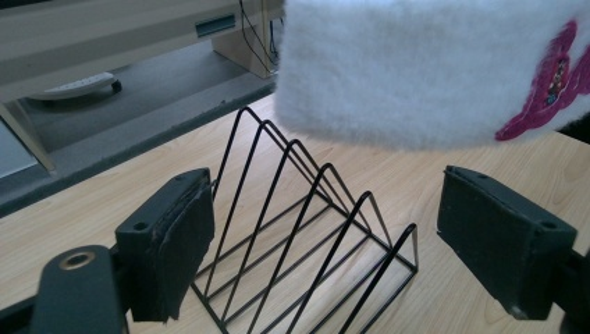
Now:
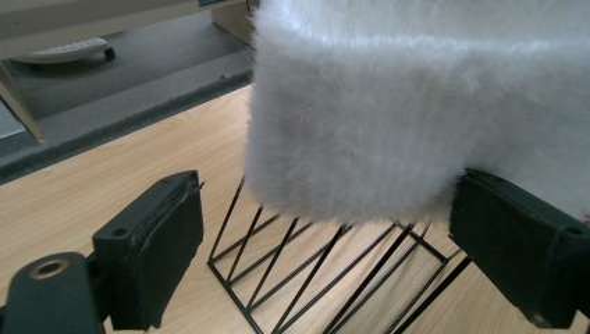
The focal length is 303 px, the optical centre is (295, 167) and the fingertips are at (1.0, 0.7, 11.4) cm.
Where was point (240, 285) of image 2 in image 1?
[217, 301]
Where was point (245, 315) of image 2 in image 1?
[221, 328]
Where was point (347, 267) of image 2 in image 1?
[319, 280]
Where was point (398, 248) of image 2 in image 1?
[370, 259]
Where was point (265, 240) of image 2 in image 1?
[241, 257]
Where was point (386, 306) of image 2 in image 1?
[354, 317]
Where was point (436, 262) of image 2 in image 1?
[406, 271]
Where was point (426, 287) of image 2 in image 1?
[394, 296]
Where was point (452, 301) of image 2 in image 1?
[421, 308]
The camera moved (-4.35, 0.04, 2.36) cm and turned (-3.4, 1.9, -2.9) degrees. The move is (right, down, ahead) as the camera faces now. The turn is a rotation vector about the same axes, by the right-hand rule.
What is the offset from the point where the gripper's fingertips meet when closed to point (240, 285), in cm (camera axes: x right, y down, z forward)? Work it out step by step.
In image 1: (217, 301)
Lens distortion: small
Without the rotation = (217, 301) rotated by (3.4, -1.9, 2.9) degrees = (202, 277)
Disparity in x = 202 - 240 = -38 px
Pixels from centre = 202 - 295 = -93 px
Depth = (focal length × move right - pixels from centre × move ahead) / disparity = (303 × (-4.35) - (-93) × 2.36) / (-38) = (-1318.05 - (-219.48)) / (-38) = -1098.57 / (-38) = 28.9 cm
Right of the camera ≈ -5.3 cm
Down from the camera ≈ 11.4 cm
Offset = (right, down, depth) - fingertips = (-5.3, 11.4, 28.9) - (1.0, 0.7, 11.4) = (-6.3, 10.7, 17.5) cm
Between the fingers? no
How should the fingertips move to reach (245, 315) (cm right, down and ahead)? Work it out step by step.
In image 1: (221, 328)
Lens distortion: small
Without the rotation = (221, 328) rotated by (3.4, -1.9, 2.9) degrees = (205, 303)
Disparity in x = 205 - 245 = -40 px
Pixels from centre = 205 - 295 = -90 px
Depth = (focal length × move right - pixels from centre × move ahead) / disparity = (303 × (-4.35) - (-90) × 2.36) / (-40) = (-1318.05 - (-212.4)) / (-40) = -1105.65 / (-40) = 27.6 cm
Right of the camera = (x - centre x) × depth / focal length = (245 - 295) × 27.6 / 303 = -4.6 cm
Down from the camera = (y - centre y) × depth / focal length = (315 - 167) × 27.6 / 303 = 13.5 cm
Offset = (right, down, depth) - fingertips = (-4.6, 13.5, 27.6) - (1.0, 0.7, 11.4) = (-5.6, 12.8, 16.2) cm
Between the fingers? no
